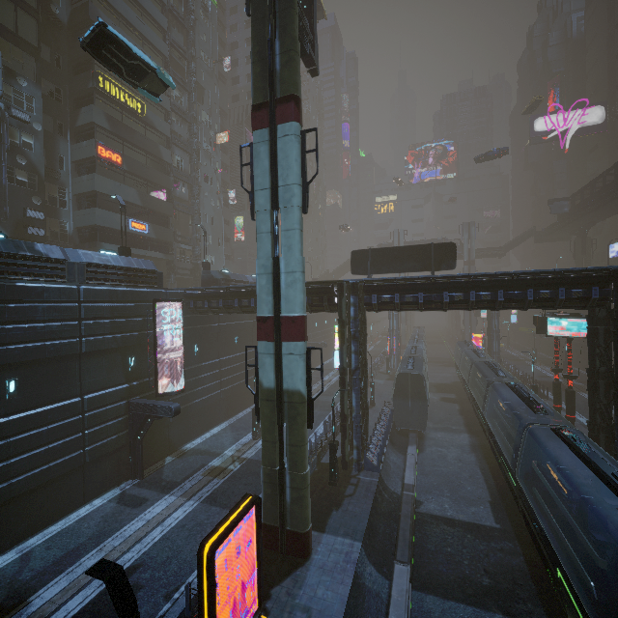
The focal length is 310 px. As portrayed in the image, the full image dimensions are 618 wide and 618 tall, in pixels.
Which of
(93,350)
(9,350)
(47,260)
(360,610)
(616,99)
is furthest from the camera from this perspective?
(616,99)

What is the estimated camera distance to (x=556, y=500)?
1112 cm

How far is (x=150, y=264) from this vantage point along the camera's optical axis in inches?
864

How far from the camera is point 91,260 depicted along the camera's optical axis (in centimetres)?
1784

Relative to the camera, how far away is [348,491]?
1750 centimetres

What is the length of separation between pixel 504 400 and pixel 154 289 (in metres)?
25.3

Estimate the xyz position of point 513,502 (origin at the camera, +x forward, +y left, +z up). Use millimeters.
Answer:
(17922, -11845, -11229)

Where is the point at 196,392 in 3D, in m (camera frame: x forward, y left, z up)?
(24.97, 9.09, -6.75)

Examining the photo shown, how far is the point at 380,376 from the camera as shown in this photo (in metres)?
45.2

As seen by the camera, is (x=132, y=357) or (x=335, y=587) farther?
(x=132, y=357)

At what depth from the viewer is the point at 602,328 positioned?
17156mm

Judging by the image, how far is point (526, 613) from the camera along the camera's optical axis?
455 inches

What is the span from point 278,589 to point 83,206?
107 feet

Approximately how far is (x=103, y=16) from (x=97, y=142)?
39.2 feet

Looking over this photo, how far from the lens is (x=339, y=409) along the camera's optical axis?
31141mm

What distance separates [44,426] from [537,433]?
23625 millimetres

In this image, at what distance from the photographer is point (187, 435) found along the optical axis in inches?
956

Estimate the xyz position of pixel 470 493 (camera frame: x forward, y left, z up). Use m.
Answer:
(18.83, -9.86, -11.27)

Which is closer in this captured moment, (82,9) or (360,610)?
(360,610)

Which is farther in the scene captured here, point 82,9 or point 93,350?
point 82,9

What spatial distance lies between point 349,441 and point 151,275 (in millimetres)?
17851

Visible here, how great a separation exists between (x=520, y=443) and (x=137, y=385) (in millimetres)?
21964

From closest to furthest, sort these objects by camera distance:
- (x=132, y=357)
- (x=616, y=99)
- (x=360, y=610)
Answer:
(x=360, y=610)
(x=132, y=357)
(x=616, y=99)
